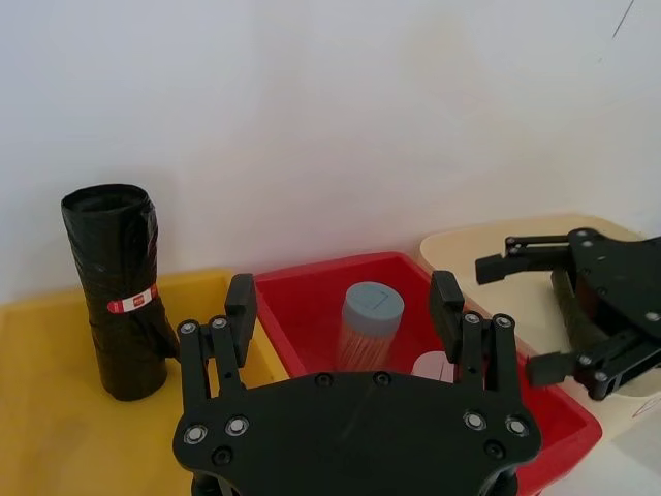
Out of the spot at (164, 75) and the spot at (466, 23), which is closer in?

the spot at (164, 75)

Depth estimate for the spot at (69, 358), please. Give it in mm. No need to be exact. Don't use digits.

three hundred forty-six millimetres

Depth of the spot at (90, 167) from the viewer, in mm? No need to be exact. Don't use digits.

two hundred seventy-seven millimetres

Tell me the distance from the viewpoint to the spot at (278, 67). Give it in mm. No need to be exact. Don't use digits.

three hundred nine millimetres

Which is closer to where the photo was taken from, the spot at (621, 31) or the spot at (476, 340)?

the spot at (476, 340)

